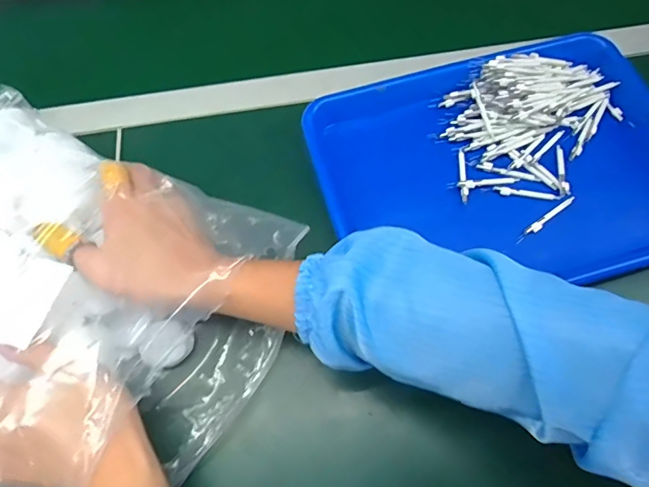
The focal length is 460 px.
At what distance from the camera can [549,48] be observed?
45.5cm

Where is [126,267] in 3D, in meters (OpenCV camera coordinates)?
(-0.140, 0.017, 0.333)

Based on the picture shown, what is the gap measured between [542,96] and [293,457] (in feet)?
1.269

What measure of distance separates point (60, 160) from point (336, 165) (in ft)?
0.779

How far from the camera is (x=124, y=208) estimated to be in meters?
0.348

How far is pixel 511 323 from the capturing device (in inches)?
9.40

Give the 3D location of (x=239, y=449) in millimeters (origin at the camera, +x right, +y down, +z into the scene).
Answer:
(-64, 155, 350)

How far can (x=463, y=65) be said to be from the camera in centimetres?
44.1

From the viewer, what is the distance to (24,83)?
31.30 inches

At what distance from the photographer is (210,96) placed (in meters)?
0.504

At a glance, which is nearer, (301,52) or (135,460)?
(135,460)

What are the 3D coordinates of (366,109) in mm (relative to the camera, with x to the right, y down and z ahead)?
(42, -130, 441)

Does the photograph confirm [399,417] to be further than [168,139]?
No

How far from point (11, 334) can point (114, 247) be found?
83 millimetres

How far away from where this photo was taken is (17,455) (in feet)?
0.968

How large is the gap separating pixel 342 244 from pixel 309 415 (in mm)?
153

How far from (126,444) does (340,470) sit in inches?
6.24

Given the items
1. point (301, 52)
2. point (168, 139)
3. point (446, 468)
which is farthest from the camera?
point (301, 52)

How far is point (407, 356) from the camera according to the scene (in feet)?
0.878

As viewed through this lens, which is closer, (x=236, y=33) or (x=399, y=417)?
(x=399, y=417)

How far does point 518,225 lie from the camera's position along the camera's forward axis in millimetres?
400

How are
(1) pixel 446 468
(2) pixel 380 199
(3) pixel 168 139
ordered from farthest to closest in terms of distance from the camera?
(3) pixel 168 139 > (2) pixel 380 199 > (1) pixel 446 468

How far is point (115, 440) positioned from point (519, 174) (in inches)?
15.04
